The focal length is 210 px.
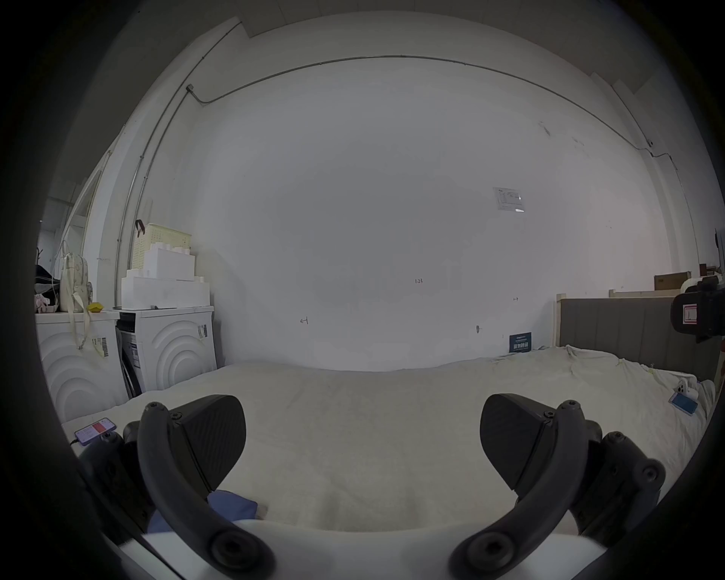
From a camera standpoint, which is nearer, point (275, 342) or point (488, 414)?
point (488, 414)

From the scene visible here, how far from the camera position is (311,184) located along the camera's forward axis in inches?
47.54

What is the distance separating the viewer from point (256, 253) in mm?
1224

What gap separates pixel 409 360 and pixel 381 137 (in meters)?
1.40

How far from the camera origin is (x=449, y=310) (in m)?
1.11

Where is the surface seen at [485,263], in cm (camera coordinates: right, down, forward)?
(70.6, -15.6, 110.6)

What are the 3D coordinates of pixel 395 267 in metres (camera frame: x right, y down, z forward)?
(0.175, -0.126, 1.147)

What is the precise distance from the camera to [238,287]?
1230mm

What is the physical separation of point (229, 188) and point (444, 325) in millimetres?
1728

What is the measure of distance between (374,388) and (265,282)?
0.87 meters

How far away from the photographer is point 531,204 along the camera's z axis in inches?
42.60

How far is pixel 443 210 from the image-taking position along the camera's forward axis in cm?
113.5

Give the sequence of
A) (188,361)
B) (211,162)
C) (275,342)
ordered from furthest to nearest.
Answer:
(211,162)
(275,342)
(188,361)

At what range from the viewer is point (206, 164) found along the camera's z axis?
1.31 meters

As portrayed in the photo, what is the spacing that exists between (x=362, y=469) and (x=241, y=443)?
426 millimetres

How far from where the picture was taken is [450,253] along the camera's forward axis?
112.5 centimetres

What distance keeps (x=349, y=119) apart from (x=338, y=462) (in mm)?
1804

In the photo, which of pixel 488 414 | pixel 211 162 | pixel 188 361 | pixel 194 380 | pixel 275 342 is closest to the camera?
pixel 488 414

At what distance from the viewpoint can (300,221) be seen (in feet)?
3.95

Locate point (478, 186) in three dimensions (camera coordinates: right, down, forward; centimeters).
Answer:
(72.3, -65.7, 112.0)

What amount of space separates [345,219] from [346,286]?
0.38 m

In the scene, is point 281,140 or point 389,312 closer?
point 389,312

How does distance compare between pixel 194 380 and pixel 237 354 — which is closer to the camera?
pixel 194 380
